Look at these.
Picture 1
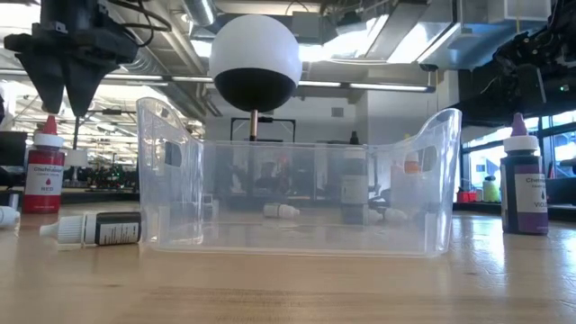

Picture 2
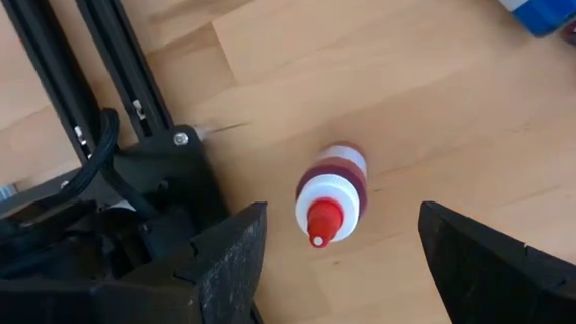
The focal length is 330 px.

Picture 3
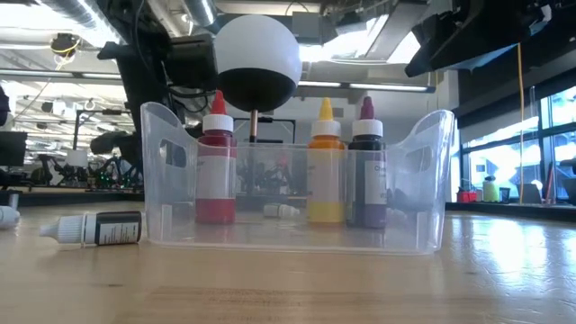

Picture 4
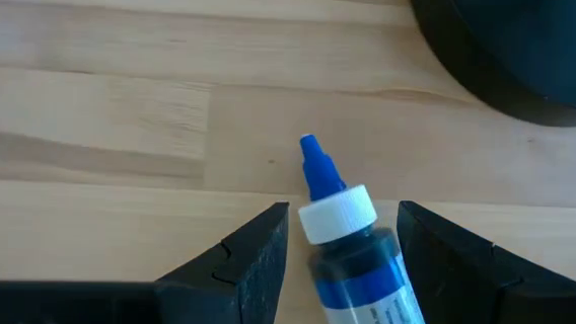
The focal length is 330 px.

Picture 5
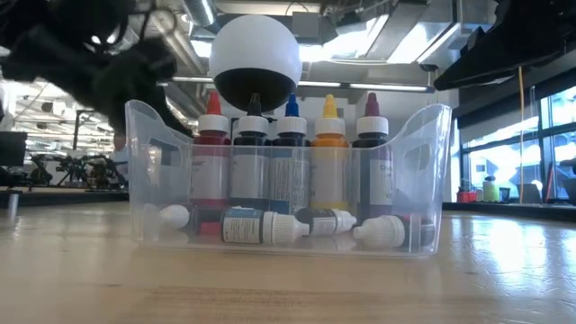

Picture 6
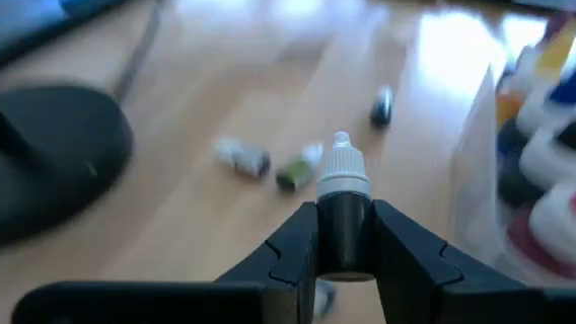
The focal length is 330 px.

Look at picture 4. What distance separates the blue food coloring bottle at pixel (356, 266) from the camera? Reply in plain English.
The range from the camera to the blue food coloring bottle at pixel (356, 266) is 111 mm.

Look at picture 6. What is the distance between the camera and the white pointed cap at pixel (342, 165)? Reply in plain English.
From the lens, the white pointed cap at pixel (342, 165) is about 106 mm away.

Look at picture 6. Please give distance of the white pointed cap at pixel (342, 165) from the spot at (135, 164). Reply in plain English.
The actual distance between the white pointed cap at pixel (342, 165) and the spot at (135, 164) is close to 208 mm.

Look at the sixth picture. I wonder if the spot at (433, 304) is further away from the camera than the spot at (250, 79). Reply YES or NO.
NO

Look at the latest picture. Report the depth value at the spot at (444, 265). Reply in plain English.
The image puts the spot at (444, 265) at a depth of 62 mm.

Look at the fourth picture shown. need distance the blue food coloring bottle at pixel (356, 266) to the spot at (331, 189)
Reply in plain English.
Straight-line distance, the blue food coloring bottle at pixel (356, 266) to the spot at (331, 189): 29 mm.

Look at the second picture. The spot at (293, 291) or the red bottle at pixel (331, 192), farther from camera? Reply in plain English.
Out of the spot at (293, 291) and the red bottle at pixel (331, 192), the one further from the camera is the spot at (293, 291).

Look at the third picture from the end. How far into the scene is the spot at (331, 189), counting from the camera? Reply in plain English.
The depth of the spot at (331, 189) is 122 mm.

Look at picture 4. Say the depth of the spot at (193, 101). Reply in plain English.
Along the camera's viewing axis, the spot at (193, 101) is 145 mm out.

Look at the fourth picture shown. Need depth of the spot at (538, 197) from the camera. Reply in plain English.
From the lens, the spot at (538, 197) is about 154 mm away.

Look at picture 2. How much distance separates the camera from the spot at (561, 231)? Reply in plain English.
The camera sees the spot at (561, 231) at a depth of 208 mm.

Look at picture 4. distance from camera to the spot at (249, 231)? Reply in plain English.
The spot at (249, 231) appears at a camera distance of 81 mm.

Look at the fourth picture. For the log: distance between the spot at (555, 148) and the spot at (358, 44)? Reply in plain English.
In the real scene, the spot at (555, 148) and the spot at (358, 44) are separated by 112 mm, point to point.

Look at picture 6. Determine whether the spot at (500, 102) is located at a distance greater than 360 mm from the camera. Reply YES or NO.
NO

